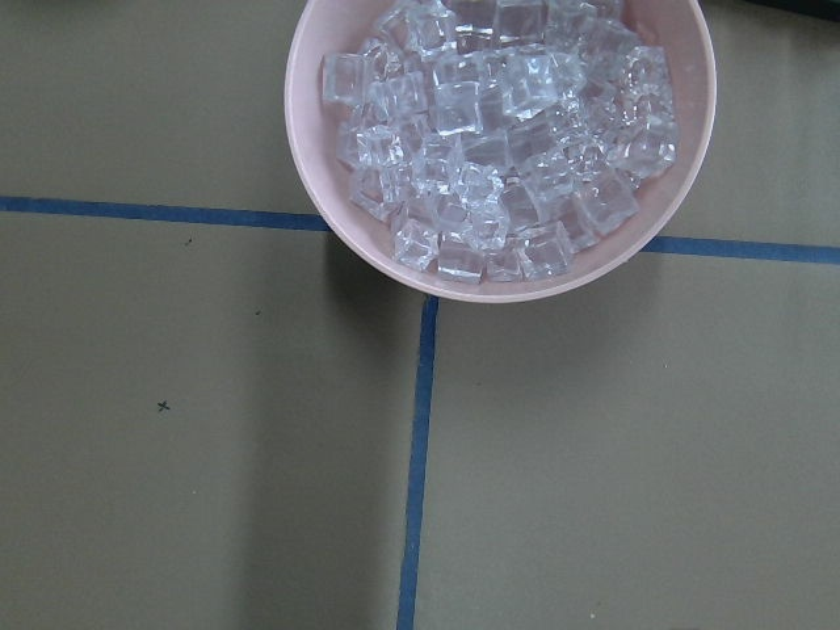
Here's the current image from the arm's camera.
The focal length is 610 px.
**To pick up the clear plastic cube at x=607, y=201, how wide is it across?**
2.8 cm.

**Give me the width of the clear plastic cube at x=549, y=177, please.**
2.5 cm.

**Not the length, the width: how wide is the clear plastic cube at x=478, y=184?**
2.3 cm.

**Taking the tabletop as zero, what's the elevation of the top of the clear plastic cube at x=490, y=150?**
6.5 cm.

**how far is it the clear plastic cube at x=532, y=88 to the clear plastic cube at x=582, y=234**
8.0 cm.

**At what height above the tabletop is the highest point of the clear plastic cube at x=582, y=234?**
5.8 cm.

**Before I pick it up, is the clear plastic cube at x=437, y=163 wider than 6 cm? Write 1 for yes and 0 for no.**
0

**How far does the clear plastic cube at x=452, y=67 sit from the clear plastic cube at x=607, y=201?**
10.9 cm.

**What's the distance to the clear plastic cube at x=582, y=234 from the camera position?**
32.2 cm.

